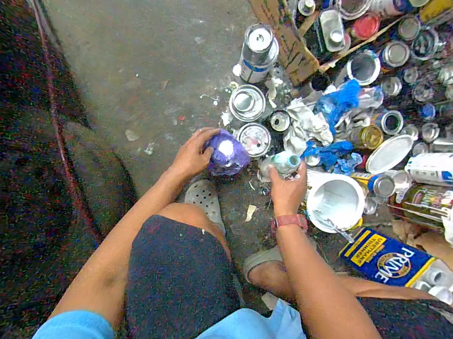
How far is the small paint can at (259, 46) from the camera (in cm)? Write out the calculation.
Endpoints: (265, 25), (252, 64)
Physical size ≈ 11.4 cm
Apparent size = sqrt((265 - 252)^2 + (64 - 25)^2) = 41 px
Focal length ≈ 190 px
Distance = focal length * physical size / apparent size = 190 * 11.4 / 41 = 52.8 cm
